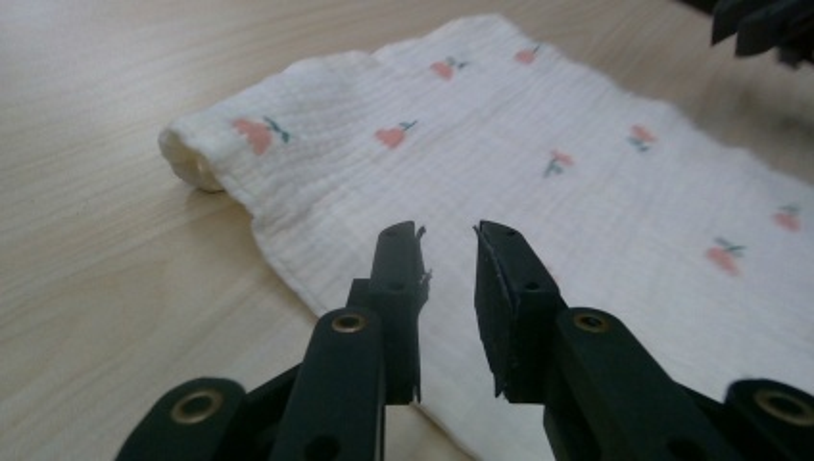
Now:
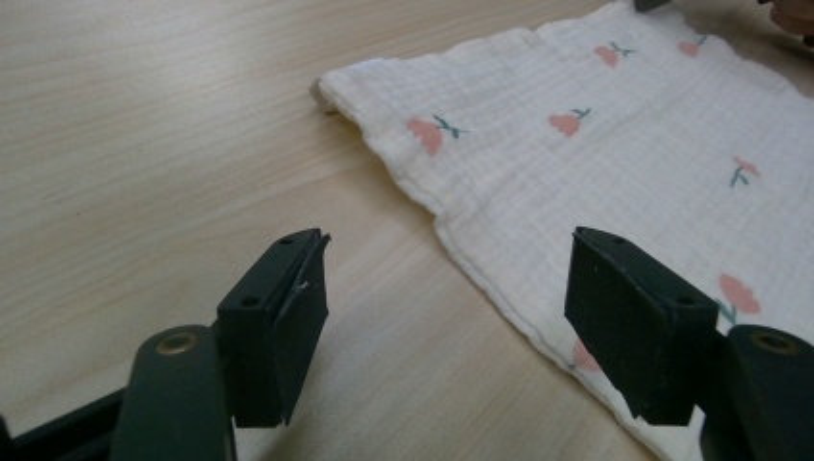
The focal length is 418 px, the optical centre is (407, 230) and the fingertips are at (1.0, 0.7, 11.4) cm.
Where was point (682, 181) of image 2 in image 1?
[499, 177]
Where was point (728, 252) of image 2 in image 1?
[534, 236]
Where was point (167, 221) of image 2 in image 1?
[59, 265]
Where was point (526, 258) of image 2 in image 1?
[339, 260]
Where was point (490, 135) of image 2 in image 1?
[318, 145]
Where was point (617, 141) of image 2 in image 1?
[441, 147]
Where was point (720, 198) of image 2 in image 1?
[533, 189]
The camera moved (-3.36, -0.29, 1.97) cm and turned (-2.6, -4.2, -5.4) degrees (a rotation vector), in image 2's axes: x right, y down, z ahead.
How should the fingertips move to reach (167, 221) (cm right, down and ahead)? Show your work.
Same point in image 1: (59, 265)
Lens distortion: small
Without the rotation = (59, 265) rotated by (2.6, 4.2, 5.4) degrees = (108, 215)
Parallax in x = 108 - 167 = -59 px
Pixels from centre = 108 - 407 = -299 px
Depth = (focal length * move right - pixels from centre * move ahead) / parallax = (418 * (-3.36) - (-299) * 1.97) / (-59) = (-1404.48 - (-589.03)) / (-59) = -815.45 / (-59) = 13.8 cm
Right of the camera = (x - centre x) * depth / focal length = (167 - 407) * 13.8 / 418 = -7.9 cm
Down from the camera = (y - centre y) * depth / focal length = (221 - 230) * 13.8 / 418 = -0.3 cm
Offset = (right, down, depth) - fingertips = (-7.9, -0.3, 13.8) - (1.0, 0.7, 11.4) = (-8.9, -1.0, 2.4) cm
Between the fingers? no
